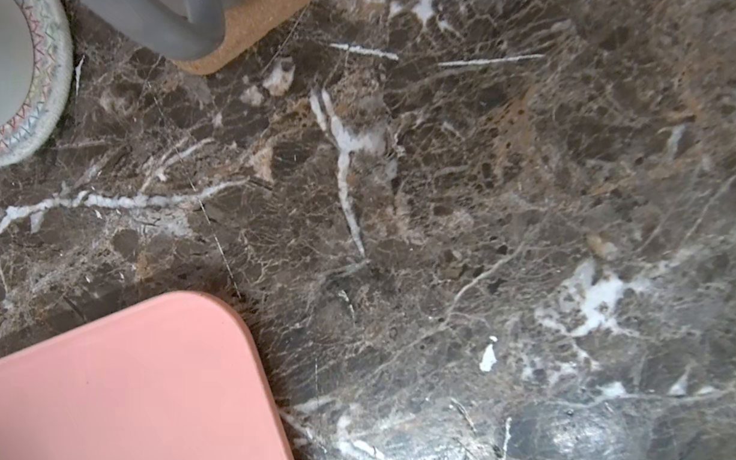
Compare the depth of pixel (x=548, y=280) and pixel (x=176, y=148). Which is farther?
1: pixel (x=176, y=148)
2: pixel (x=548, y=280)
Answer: 1
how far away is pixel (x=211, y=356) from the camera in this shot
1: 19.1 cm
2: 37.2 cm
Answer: 1
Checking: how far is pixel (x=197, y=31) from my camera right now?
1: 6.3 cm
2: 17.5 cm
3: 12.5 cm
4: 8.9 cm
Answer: 3
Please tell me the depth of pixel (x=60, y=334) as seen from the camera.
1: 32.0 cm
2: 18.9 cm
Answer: 2
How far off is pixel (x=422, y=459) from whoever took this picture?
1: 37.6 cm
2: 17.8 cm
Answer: 2
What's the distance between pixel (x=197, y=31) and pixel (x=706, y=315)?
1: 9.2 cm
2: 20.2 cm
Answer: 2
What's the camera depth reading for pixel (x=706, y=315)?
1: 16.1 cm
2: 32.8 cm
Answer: 1
